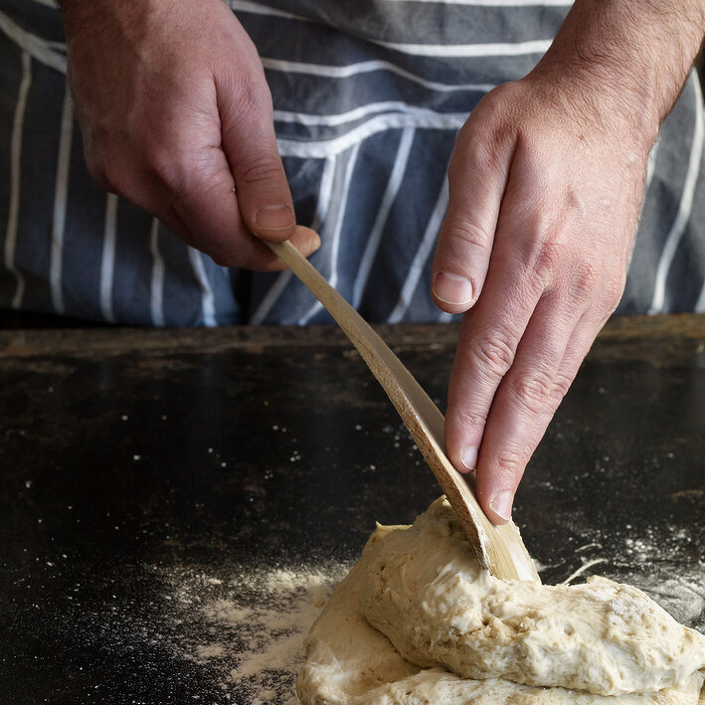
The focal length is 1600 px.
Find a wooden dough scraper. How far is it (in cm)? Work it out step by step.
Position in the image: (419, 425)
Opposite edges: (287, 241), (527, 579)
Size in pixels = √((527 − 287)² + (579 − 241)²) = 415 px
True size ≈ 16.9 cm
Depth = focal length × true size ÷ size in pixels = 1600 × 16.9 ÷ 415 = 65.2 cm
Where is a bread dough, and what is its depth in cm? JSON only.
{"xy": [500, 657], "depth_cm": 62.3}
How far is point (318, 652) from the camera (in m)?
0.650
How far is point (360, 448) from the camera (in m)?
0.818
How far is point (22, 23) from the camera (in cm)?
93.9
